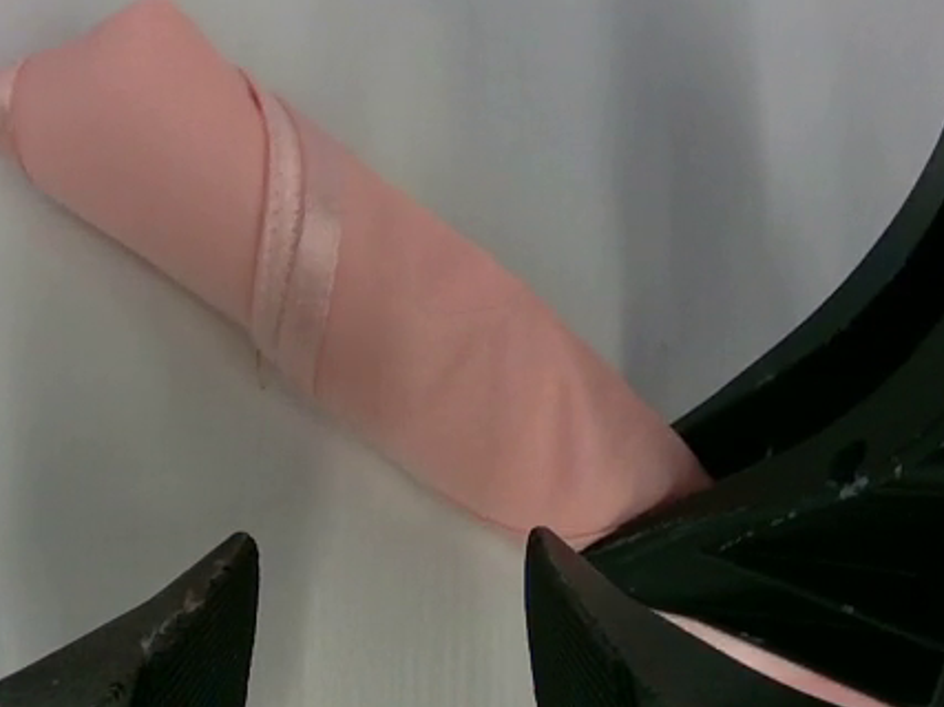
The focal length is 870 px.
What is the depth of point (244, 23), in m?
0.201
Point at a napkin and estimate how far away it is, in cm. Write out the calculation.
Position in the image: (334, 330)
Endpoints: (48, 51), (634, 515)
Size in the image = sqrt((634 - 48)^2 + (515 - 51)^2) = 747 px
Physical size ≈ 15.4 cm
Depth = focal length * physical size / size in the image = 870 * 15.4 / 747 = 17.9 cm
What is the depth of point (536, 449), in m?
0.191
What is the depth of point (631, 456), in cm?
19.3
